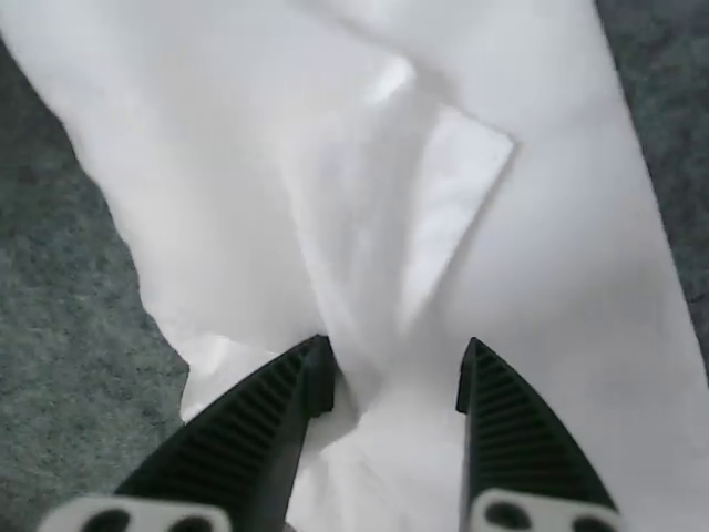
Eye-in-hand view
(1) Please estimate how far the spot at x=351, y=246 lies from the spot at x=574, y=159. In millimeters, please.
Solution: Looks like 58mm.
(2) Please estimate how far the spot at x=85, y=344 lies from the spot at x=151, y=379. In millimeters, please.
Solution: Looks like 22mm.
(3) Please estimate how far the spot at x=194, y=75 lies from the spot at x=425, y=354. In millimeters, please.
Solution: Looks like 91mm.
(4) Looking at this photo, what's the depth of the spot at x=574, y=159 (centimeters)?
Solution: It's about 12.1cm away.
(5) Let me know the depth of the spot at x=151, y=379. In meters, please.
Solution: It's 0.159m away.
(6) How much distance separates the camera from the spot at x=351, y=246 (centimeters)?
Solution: Around 12.3cm.
